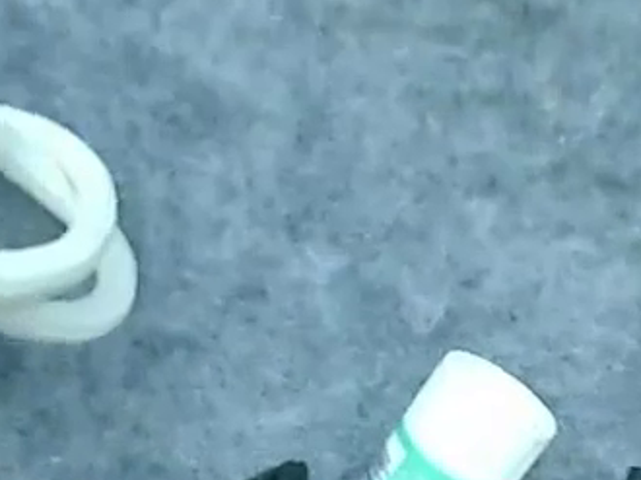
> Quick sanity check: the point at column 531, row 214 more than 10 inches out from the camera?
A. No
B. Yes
A
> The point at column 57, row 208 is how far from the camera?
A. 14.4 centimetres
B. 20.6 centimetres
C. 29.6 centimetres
A
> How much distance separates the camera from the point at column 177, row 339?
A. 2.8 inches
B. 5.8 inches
B
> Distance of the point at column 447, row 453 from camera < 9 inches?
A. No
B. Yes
B
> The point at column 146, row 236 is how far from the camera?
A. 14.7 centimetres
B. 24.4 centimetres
A
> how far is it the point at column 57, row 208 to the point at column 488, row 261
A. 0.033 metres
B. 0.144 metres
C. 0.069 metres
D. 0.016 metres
C
